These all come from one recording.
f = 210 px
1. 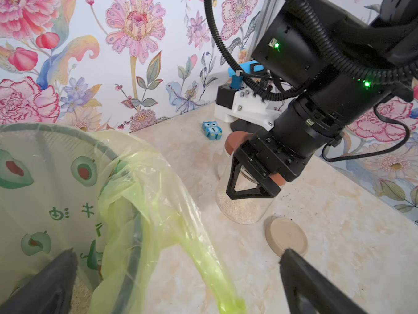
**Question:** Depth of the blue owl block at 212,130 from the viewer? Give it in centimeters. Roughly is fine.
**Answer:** 67

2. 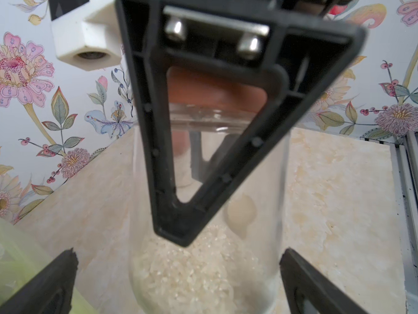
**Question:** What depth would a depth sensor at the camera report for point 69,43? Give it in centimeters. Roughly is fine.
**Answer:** 10

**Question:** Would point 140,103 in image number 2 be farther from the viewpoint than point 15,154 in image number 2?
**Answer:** no

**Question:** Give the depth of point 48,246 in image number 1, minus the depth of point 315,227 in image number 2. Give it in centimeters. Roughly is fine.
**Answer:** -16

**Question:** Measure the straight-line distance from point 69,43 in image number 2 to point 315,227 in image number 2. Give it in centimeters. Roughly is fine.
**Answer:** 46

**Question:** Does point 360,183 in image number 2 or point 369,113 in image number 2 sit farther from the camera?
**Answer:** point 369,113 in image number 2

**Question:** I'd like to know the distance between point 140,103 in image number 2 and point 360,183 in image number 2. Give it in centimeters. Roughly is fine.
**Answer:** 55

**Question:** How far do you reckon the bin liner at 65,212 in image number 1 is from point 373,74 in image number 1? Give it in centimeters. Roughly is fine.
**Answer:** 34

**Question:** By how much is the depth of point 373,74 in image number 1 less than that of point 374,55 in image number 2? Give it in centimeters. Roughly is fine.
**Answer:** 37

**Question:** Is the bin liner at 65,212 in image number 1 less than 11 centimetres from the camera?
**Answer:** no

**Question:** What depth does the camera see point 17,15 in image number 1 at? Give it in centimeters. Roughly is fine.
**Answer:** 28

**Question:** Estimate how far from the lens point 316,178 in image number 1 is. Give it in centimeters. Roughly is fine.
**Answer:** 65

